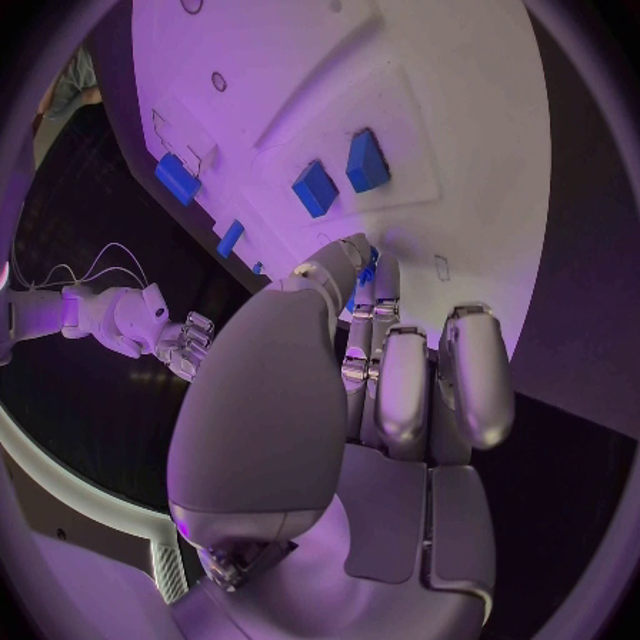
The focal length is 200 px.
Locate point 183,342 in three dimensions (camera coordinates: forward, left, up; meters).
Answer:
(0.309, 0.255, -0.031)

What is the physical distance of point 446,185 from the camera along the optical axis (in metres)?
0.073

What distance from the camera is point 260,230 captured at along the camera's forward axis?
21.8cm

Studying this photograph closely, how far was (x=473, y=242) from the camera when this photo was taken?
84 mm

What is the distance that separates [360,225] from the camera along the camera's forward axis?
0.431ft

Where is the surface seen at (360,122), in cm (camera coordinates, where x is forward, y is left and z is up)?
(6.8, -1.8, 7.1)

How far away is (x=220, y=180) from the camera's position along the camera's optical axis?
18.4 cm

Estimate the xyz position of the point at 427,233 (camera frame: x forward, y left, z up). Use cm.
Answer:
(10.1, -6.4, 4.2)

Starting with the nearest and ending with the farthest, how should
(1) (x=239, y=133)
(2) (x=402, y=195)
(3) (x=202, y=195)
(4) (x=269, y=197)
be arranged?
(2) (x=402, y=195) → (1) (x=239, y=133) → (4) (x=269, y=197) → (3) (x=202, y=195)

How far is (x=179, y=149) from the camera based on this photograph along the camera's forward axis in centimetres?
13.6

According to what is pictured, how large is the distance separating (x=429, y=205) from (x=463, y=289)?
0.190ft

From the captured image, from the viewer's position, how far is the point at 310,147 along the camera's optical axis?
0.312 ft

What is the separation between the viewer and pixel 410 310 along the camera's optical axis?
17.3 cm

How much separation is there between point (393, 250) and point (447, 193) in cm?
5.7

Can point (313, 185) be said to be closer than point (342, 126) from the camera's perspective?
No

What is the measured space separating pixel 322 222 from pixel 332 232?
1.2cm

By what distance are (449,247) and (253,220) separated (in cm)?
20.0

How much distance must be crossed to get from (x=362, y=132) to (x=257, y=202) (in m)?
0.142

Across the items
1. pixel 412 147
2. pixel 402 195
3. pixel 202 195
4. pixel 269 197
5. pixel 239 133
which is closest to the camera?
pixel 412 147

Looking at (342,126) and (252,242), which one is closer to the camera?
(342,126)

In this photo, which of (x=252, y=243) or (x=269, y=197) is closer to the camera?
(x=269, y=197)

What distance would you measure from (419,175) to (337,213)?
0.062m

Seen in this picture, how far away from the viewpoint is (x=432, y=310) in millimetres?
151
